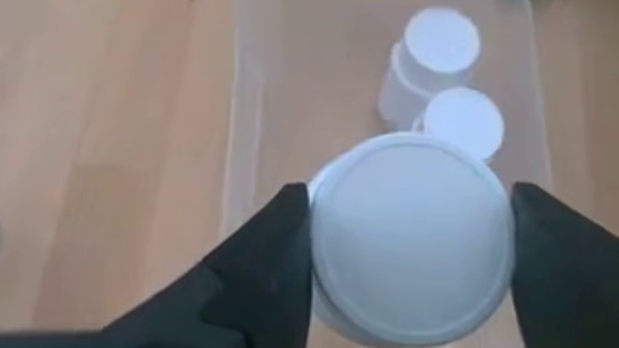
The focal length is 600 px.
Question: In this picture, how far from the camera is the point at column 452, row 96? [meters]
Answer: 0.251 m, roughly.

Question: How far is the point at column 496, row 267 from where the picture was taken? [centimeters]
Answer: 9.3 cm, roughly.

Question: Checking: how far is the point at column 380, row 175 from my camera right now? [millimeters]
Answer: The camera is 95 mm from the point at column 380, row 175.

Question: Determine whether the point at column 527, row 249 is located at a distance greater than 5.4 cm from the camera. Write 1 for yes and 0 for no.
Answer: 1

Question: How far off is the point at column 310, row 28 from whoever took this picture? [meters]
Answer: Roughly 0.344 m from the viewpoint.

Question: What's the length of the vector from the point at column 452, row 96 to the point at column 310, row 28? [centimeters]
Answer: Roughly 12.3 cm in a straight line.

